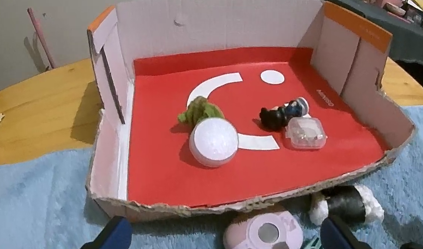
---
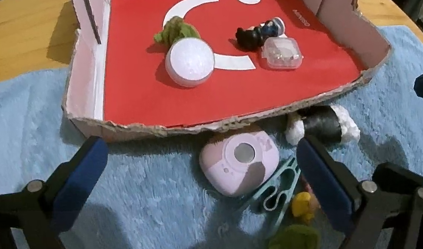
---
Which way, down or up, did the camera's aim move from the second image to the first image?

up

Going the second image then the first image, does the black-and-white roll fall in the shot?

yes

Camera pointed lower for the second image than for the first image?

yes

